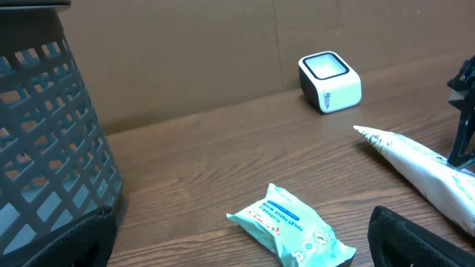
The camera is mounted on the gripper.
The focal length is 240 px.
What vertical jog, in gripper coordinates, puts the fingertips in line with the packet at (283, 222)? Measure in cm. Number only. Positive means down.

11.9

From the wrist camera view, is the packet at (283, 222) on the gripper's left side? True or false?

false

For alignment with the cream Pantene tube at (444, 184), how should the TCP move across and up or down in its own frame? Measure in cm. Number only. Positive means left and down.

[-20.7, 7.8]

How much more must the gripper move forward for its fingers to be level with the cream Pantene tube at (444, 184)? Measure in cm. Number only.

12.2

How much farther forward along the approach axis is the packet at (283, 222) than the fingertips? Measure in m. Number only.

0.112

